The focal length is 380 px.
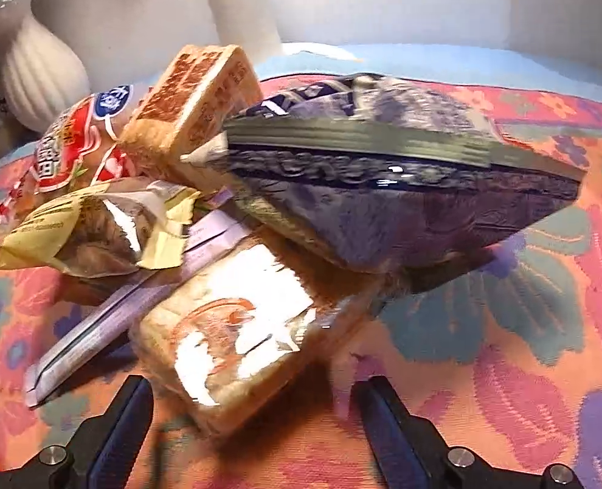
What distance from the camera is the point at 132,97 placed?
7.73 inches

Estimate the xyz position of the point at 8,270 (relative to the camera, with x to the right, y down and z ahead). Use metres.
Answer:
(-0.190, 0.012, 0.189)

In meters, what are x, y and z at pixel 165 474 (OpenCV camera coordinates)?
(-0.046, 0.080, 0.106)

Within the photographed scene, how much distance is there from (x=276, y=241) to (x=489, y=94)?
0.641 feet

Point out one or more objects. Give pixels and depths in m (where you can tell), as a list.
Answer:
- clear-wrapped bread pack [241, 343]
- purple snack bag [384, 182]: 0.076 m

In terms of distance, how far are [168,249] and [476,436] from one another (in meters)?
0.12

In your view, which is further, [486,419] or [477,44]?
[477,44]

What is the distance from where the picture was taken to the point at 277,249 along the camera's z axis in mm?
120

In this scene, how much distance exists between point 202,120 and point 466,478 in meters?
0.17

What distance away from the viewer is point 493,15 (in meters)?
0.29

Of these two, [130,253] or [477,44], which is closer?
[130,253]

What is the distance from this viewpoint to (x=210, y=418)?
93 mm

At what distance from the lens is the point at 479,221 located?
0.10 meters

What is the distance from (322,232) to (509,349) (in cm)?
9.2

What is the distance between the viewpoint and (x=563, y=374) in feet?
0.35

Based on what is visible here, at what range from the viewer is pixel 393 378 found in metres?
0.12

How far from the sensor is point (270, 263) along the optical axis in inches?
4.64

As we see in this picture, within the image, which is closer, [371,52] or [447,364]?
[447,364]
